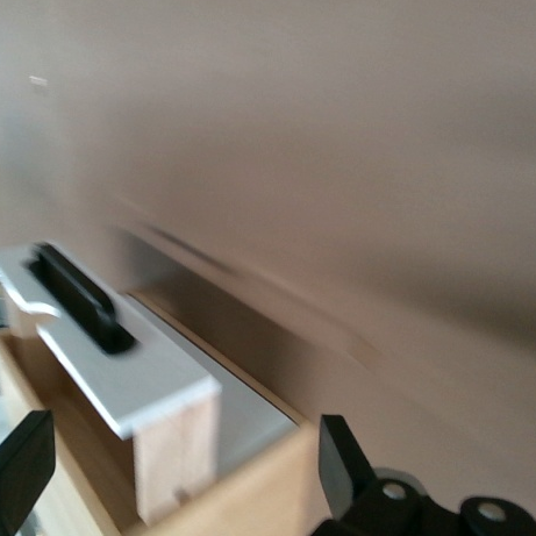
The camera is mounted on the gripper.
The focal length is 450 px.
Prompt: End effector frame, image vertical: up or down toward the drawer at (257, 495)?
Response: Down

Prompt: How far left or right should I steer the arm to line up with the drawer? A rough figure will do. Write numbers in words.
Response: Right by five centimetres

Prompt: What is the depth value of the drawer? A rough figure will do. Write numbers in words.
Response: Forty-one centimetres

